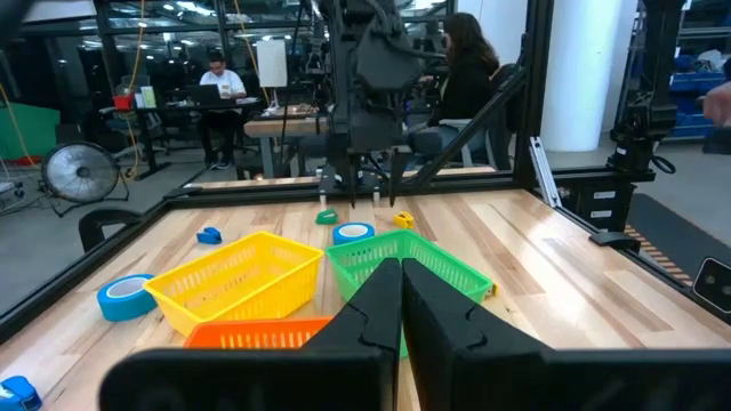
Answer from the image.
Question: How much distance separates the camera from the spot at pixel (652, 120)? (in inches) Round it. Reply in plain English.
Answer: The spot at pixel (652, 120) has a depth from the camera of 27 inches.

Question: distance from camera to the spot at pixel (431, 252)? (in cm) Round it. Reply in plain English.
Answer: The distance from the camera to the spot at pixel (431, 252) is 42 centimetres.

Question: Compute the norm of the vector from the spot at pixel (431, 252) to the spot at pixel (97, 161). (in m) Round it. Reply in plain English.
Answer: In the real scene, the spot at pixel (431, 252) and the spot at pixel (97, 161) are separated by 3.74 metres, point to point.

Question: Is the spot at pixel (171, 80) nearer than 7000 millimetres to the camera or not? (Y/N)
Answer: Y.

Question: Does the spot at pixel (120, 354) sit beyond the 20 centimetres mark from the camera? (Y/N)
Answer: Y.

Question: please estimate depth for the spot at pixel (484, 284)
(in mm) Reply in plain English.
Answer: From the lens, the spot at pixel (484, 284) is about 338 millimetres away.

